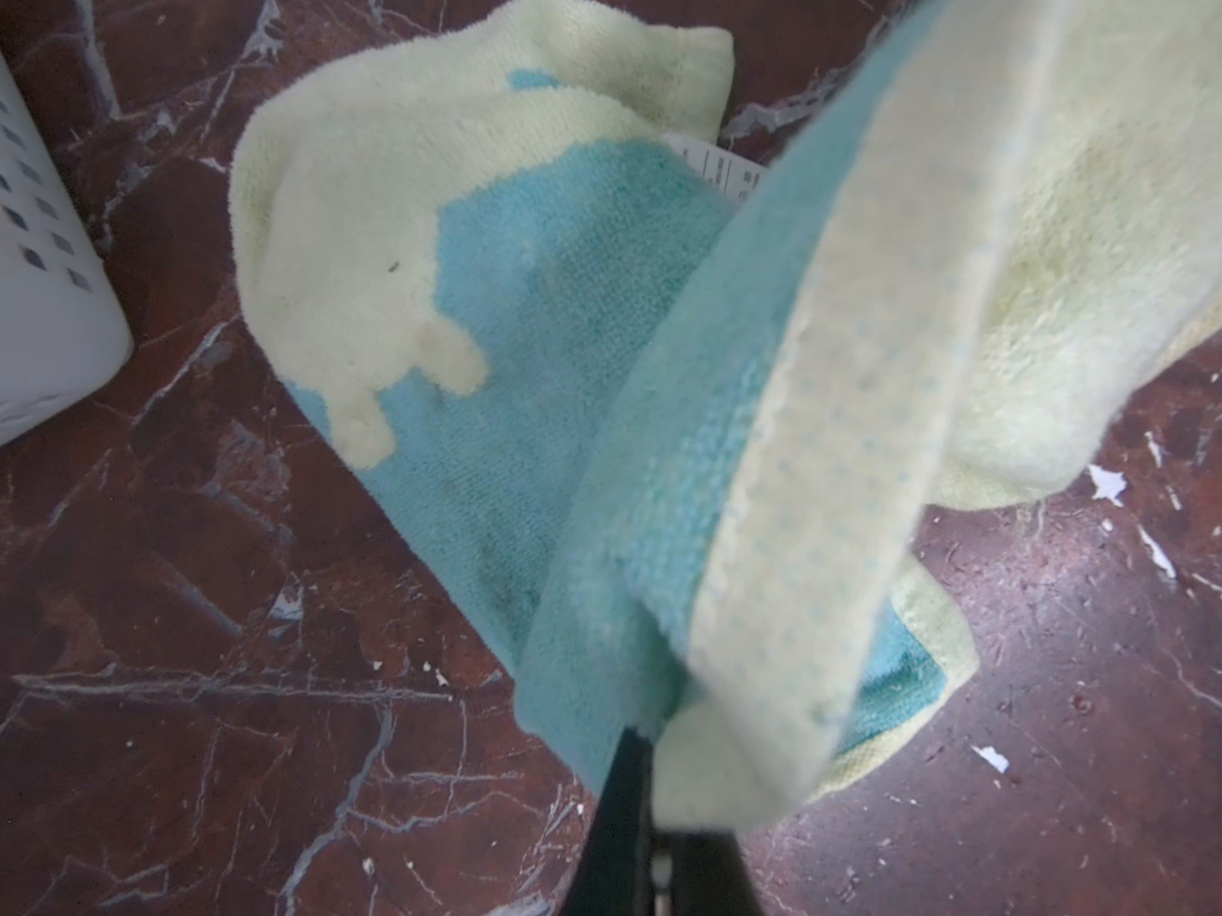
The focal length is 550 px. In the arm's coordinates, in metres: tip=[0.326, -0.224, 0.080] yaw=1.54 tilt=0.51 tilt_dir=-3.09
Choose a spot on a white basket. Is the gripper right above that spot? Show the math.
White basket: at (37, 327)
Going straight down, the gripper lands at: (673, 631)
Gap right in the image ≈ -0.158 m
Gap up in the image ≈ 0.079 m
Image right, in the arm's axes = (cos(yaw), sin(yaw)) = (cos(1.54), sin(1.54)) = (0.031, 1.000)
Image up, in the arm's axes = (-sin(yaw), cos(yaw)) = (-1.000, 0.031)
Move = gap right × image right + gap up × image up = -0.158 × (0.031, 1.000) + 0.079 × (-1.000, 0.031) = (-0.084, -0.156) m
Target = tip + move = (0.326, -0.224) + (-0.084, -0.156) = (0.242, -0.380) m
Distance to move = √((-0.084)² + (-0.156)²) = 0.177 m
Lined up (within 0.02 m)? 0.177 ≥ 0.02, so no
